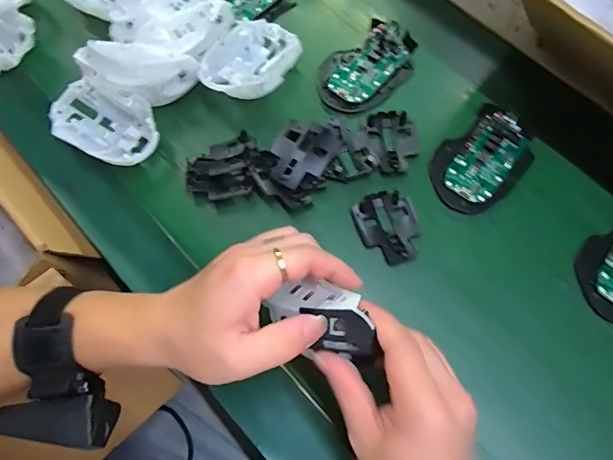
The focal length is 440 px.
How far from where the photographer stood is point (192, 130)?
47.5 centimetres

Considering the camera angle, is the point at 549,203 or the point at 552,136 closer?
the point at 549,203

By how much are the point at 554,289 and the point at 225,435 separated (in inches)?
15.54

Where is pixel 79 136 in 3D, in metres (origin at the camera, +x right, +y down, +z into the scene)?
(-0.219, -0.090, 0.432)

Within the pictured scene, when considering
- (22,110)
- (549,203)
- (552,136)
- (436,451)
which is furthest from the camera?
(552,136)

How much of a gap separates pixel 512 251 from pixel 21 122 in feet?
1.592

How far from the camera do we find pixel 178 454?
1.573 feet

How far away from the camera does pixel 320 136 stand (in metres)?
0.401

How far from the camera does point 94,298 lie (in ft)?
0.995

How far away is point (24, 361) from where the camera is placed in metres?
0.273

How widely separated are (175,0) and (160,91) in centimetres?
9.0

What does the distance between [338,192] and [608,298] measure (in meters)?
0.242

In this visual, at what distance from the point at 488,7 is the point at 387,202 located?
0.277 m

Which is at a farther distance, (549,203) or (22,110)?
(22,110)

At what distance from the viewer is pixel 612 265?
372mm

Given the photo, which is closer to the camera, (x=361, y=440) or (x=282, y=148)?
(x=361, y=440)

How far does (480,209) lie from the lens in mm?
400

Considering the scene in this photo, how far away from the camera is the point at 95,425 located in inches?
10.86

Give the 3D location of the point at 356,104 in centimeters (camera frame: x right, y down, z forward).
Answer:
(5.0, -12.5, 44.2)

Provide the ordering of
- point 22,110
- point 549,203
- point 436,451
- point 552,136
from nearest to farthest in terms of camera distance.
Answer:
1. point 436,451
2. point 549,203
3. point 22,110
4. point 552,136

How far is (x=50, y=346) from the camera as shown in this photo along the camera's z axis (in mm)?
273

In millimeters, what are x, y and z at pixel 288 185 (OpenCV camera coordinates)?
(-16, -40, 401)

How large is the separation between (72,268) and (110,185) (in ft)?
0.288
